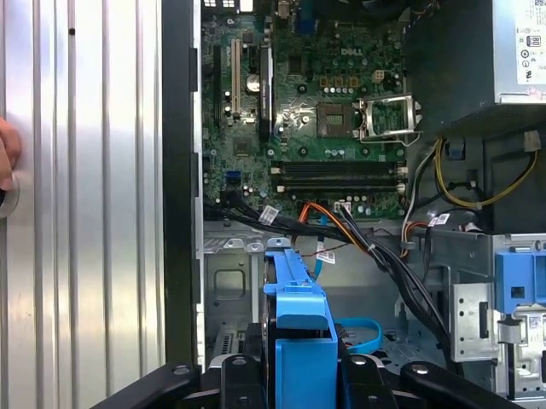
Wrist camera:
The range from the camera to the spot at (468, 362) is 28.8 centimetres.
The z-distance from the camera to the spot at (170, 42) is 23.6 centimetres.
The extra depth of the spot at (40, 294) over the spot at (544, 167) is 6.0 centimetres.
